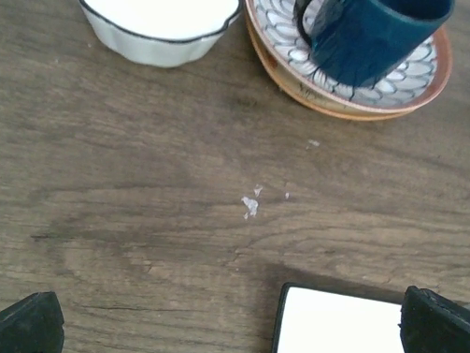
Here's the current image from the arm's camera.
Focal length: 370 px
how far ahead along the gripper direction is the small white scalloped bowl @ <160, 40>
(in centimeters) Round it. 22
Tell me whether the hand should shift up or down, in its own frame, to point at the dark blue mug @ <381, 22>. up
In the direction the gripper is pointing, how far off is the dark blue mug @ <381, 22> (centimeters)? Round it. 21
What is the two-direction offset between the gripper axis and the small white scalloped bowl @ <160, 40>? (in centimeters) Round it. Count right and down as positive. -5, -5
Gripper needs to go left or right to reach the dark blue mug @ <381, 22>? right
